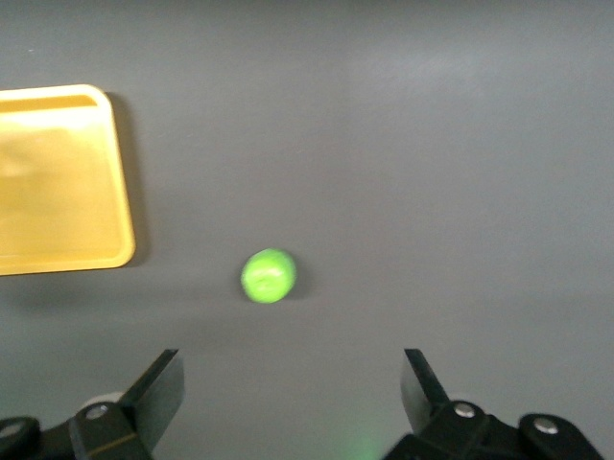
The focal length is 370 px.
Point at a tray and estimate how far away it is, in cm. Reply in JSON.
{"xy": [64, 213], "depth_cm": 57.2}
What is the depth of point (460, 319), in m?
0.598
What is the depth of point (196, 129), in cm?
54.8
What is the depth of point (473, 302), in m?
0.592
